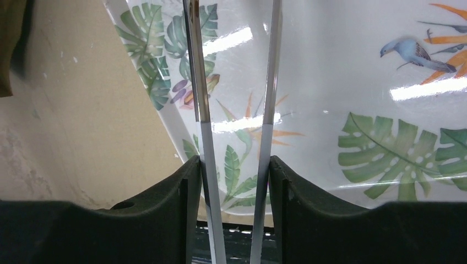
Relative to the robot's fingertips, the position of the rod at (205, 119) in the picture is higher.
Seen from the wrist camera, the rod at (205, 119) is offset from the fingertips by 1.7 centimetres to the left.
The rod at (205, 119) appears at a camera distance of 13.6 centimetres.
